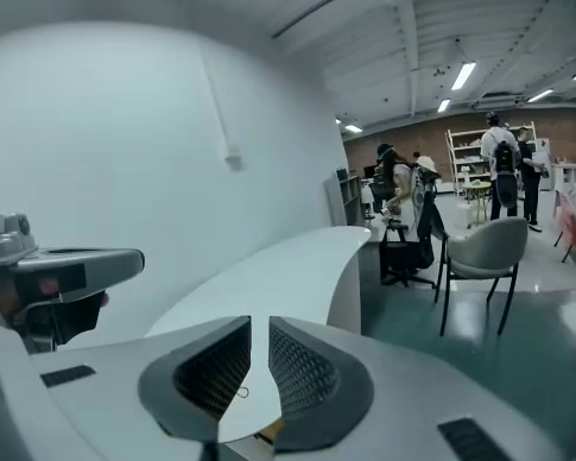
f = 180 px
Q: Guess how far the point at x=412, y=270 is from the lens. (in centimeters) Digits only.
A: 196.5
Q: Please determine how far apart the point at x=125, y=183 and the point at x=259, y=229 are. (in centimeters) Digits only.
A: 71.4
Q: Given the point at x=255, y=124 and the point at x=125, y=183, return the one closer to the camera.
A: point at x=125, y=183
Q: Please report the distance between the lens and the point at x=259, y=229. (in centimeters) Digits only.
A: 103.9
